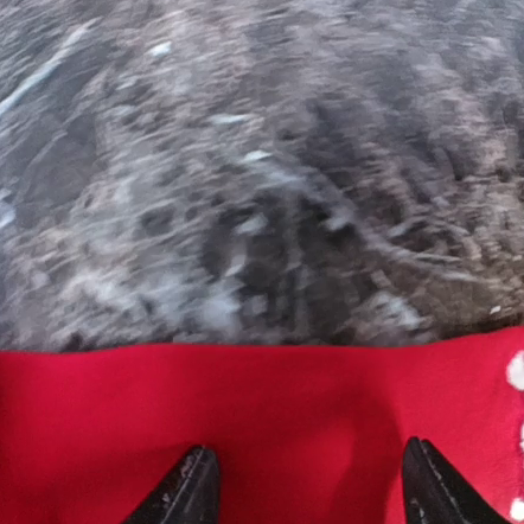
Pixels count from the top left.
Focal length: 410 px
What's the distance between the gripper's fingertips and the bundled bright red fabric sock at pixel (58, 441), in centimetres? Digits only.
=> 6.6
